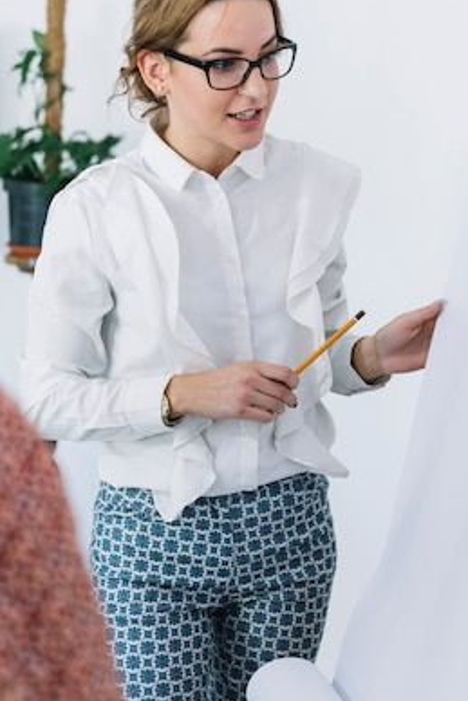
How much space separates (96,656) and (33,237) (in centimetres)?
269

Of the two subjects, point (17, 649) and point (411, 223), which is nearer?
point (17, 649)

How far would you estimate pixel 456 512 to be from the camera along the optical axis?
140 cm

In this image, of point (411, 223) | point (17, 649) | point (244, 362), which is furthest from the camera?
point (411, 223)

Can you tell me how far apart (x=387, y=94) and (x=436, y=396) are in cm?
105

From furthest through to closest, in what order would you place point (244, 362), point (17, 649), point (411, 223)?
point (411, 223) > point (244, 362) > point (17, 649)

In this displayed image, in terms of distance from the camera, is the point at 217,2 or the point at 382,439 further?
the point at 382,439

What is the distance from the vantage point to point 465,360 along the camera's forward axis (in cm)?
147

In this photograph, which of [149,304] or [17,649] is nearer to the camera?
[17,649]

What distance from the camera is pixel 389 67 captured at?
2426mm

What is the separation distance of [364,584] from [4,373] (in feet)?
4.23

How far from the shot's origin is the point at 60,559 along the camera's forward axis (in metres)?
0.80

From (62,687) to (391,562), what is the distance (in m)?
0.77

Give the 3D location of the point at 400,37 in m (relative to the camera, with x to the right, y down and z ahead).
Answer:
(0.26, -0.49, 2.36)

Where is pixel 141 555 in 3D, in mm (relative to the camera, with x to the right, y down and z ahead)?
(-103, 230, 1735)

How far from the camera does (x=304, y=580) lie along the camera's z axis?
1784 millimetres

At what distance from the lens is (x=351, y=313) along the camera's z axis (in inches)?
106

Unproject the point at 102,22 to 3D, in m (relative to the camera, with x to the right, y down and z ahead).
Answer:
(-0.31, -0.78, 3.64)

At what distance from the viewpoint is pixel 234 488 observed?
1.73m

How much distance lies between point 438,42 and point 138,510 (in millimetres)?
892

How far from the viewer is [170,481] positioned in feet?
5.66

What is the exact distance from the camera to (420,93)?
2317 mm

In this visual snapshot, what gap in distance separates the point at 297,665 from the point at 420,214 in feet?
3.23
